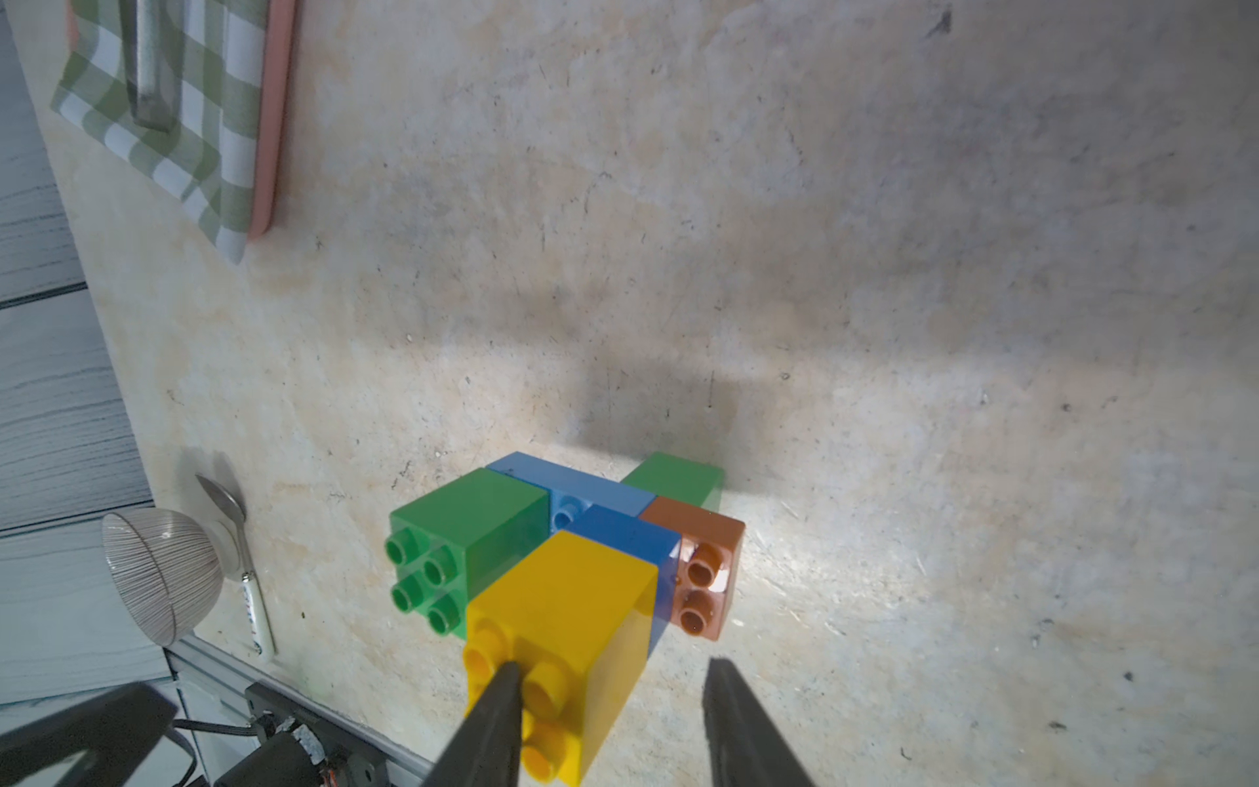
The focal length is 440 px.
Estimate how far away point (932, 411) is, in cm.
15.0
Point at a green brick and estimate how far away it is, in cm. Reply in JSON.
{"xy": [679, 479], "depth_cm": 17.3}
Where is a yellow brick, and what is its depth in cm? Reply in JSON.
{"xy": [561, 618], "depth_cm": 8.9}
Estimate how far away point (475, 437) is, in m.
0.25
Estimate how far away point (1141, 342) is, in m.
0.12
